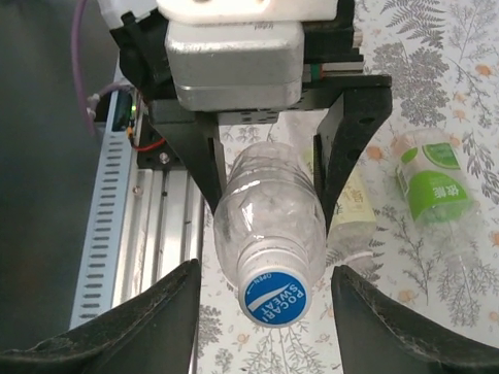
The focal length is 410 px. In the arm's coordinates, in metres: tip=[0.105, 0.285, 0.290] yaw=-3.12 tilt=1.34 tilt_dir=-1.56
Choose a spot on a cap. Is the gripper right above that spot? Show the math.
Cap: pixel (276, 297)
Going straight down, the gripper lands at: (265, 278)
Offset right in the image ≈ 0.004 m
Offset up in the image ≈ -0.006 m
Image right, in the arm's axes = (cos(yaw), sin(yaw)) = (cos(-3.12), sin(-3.12)) = (-1.000, -0.022)
Image up, in the arm's axes = (-sin(yaw), cos(yaw)) = (0.022, -1.000)
Move = offset right × image right + offset up × image up = 0.004 × (-1.000, -0.022) + (-0.006) × (0.022, -1.000) = (-0.004, 0.006) m
Target = tip + move = (0.105, 0.285) + (-0.004, 0.006) = (0.101, 0.291) m
Length of the move = √((-0.004)² + 0.006²) = 0.007 m
Lined up (within 0.02 m)? 0.007 < 0.02, so yes
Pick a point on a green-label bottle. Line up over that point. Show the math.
Green-label bottle: pixel (435, 188)
Going straight down, the gripper lands at: (265, 278)
Offset right in the image ≈ 0.177 m
Offset up in the image ≈ 0.171 m
Image right, in the arm's axes = (cos(yaw), sin(yaw)) = (cos(-3.12), sin(-3.12)) = (-1.000, -0.022)
Image up, in the arm's axes = (-sin(yaw), cos(yaw)) = (0.022, -1.000)
Move = offset right × image right + offset up × image up = 0.177 × (-1.000, -0.022) + 0.171 × (0.022, -1.000) = (-0.173, -0.175) m
Target = tip + move = (0.105, 0.285) + (-0.173, -0.175) = (-0.068, 0.110) m
Length of the move = √((-0.173)² + (-0.175)²) = 0.246 m
Lined up before the move (within 0.02 m)? 0.246 ≥ 0.02, so no
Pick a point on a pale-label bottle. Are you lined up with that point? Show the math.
Pale-label bottle: pixel (353, 200)
Going straight down, the gripper lands at: (265, 278)
Offset right in the image ≈ 0.089 m
Offset up in the image ≈ 0.158 m
Image right, in the arm's axes = (cos(yaw), sin(yaw)) = (cos(-3.12), sin(-3.12)) = (-1.000, -0.022)
Image up, in the arm's axes = (-sin(yaw), cos(yaw)) = (0.022, -1.000)
Move = offset right × image right + offset up × image up = 0.089 × (-1.000, -0.022) + 0.158 × (0.022, -1.000) = (-0.086, -0.160) m
Target = tip + move = (0.105, 0.285) + (-0.086, -0.160) = (0.019, 0.125) m
Length of the move = √((-0.086)² + (-0.160)²) = 0.182 m
Lined up (within 0.02 m)? 0.182 ≥ 0.02, so no
